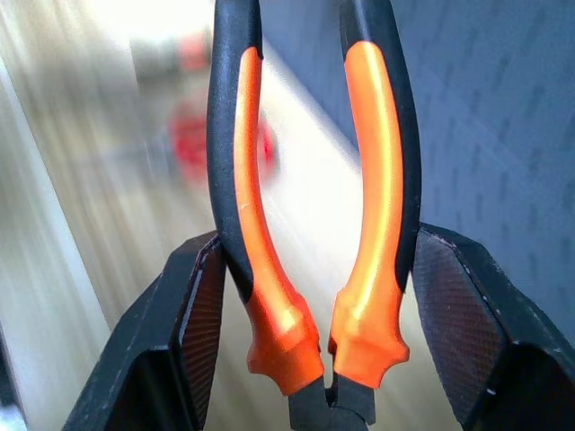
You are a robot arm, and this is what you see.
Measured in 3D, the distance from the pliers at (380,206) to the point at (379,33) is 4.4 centimetres.
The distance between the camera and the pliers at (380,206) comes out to 8.8 centimetres.
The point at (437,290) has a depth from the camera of 8.1 centimetres.
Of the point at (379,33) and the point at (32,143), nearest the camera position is the point at (379,33).
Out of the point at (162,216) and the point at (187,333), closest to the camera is the point at (187,333).
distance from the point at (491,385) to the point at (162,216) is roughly 25.4 centimetres
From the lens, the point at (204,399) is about 7.3 centimetres away.
